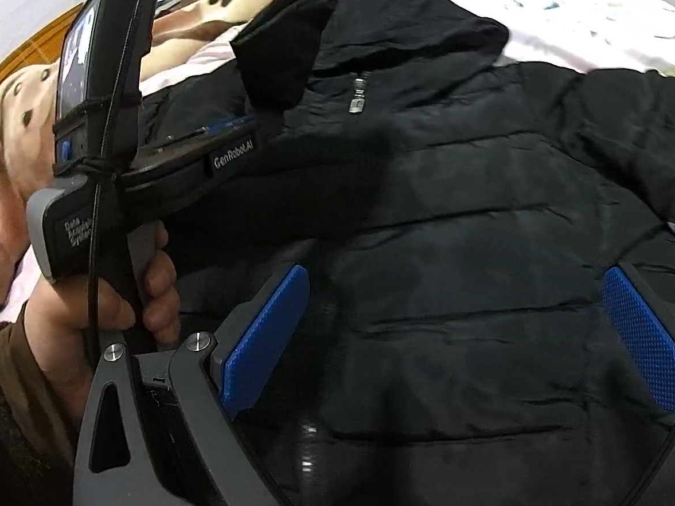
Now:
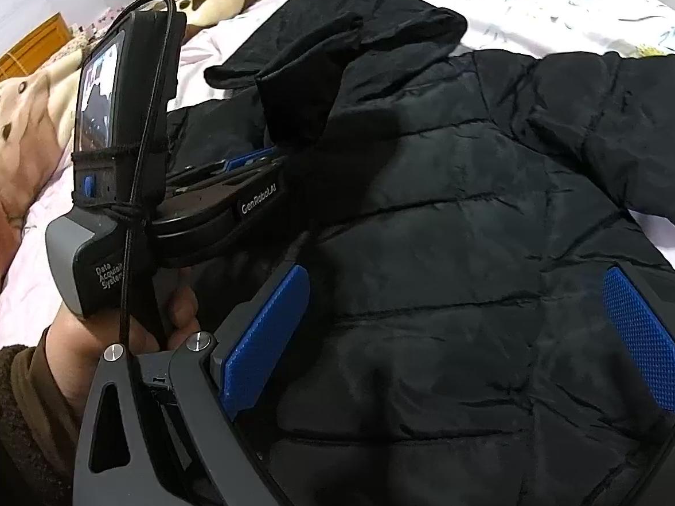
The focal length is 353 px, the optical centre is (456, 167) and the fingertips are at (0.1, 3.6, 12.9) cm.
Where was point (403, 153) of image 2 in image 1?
[454, 161]
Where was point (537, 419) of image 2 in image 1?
[592, 416]
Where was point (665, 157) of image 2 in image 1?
out of view
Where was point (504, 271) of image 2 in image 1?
[559, 278]
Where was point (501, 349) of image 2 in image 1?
[559, 351]
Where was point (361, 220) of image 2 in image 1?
[414, 226]
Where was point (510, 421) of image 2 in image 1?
[570, 418]
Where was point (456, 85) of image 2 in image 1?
[504, 96]
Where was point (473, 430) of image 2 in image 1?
[535, 428]
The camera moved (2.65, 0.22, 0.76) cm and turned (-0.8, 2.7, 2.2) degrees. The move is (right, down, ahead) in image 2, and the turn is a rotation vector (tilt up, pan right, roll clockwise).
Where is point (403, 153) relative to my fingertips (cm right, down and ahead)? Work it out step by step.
Match in image 1: (454, 161)
Lens distortion: small
With the camera's turn undone = (454, 161) rotated by (0.8, -2.7, -2.2) degrees = (437, 156)
Disparity in x = 437 − 403 = 34 px
Pixels from centre = 437 − 456 = -19 px
Depth = (focal length × move right − pixels from centre × move ahead) ÷ disparity = (353 × 2.65 − (-19) × 0.76) ÷ 34 = (935.45 − (-14.44)) ÷ 34 = 949.89 ÷ 34 = 27.9 cm
Right of the camera = (x − centre x) × depth ÷ focal length = (403 − 456) × 27.9 ÷ 353 = -4.2 cm
Down from the camera = (y − centre y) × depth ÷ focal length = (153 − 167) × 27.9 ÷ 353 = -1.1 cm
From the fingertips = (right, down, depth) − fingertips = (-4.2, -1.1, 27.9) − (0.1, 3.6, 12.9) = (-4.3, -4.7, 15.0) cm
Between the fingers? no
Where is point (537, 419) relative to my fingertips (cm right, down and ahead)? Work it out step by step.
Match in image 1: (592, 416)
Lens distortion: too large to triangulate
Depth by eye ≈ 11.9 cm
Right of the camera ≈ 3.4 cm
Down from the camera ≈ 10.7 cm
From the fingertips = (right, down, depth) − fingertips = (3.4, 10.7, 11.9) − (0.1, 3.6, 12.9) = (3.3, 7.1, -1.0) cm
Between the fingers? no
